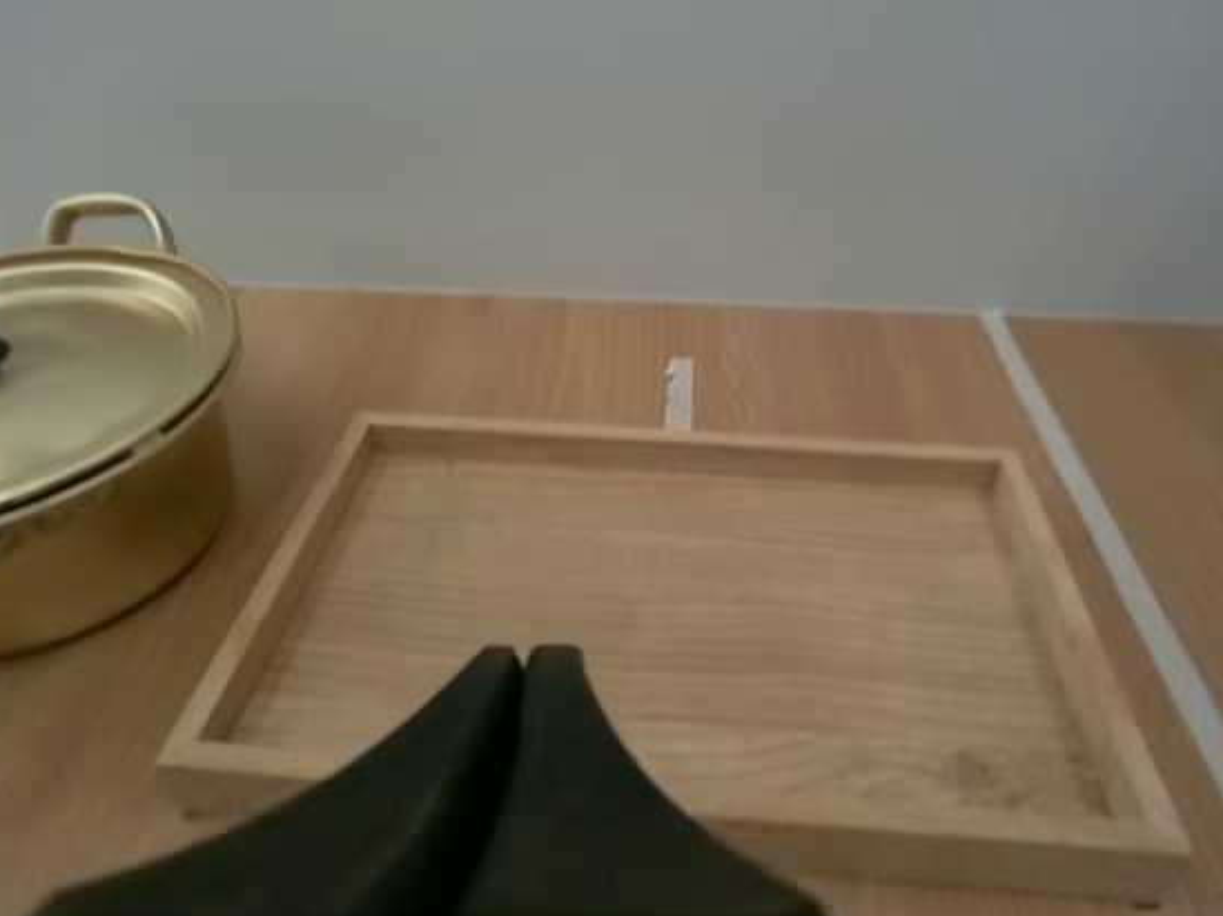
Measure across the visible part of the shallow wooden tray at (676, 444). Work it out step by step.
True size ≈ 26.2 cm
Opposite edges: (239, 614), (1121, 680)
Size in pixels = √((1121 - 239)² + (680 - 614)²) = 884 px
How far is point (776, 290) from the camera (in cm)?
46.6
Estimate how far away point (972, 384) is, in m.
0.409
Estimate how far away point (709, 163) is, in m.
0.425
